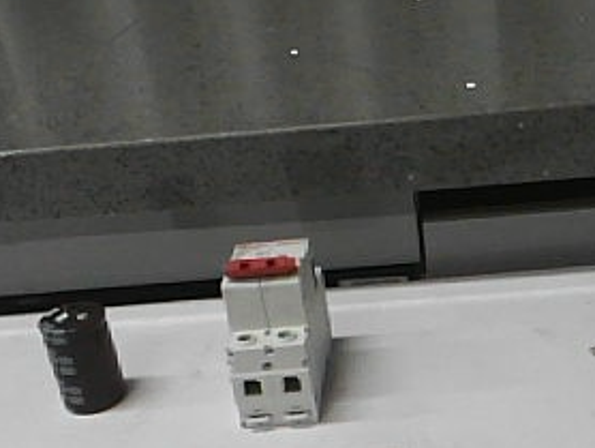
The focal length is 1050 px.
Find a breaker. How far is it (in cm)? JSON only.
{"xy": [275, 339], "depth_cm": 45.8}
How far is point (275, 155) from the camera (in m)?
0.54
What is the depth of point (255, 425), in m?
0.47
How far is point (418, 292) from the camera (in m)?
0.57
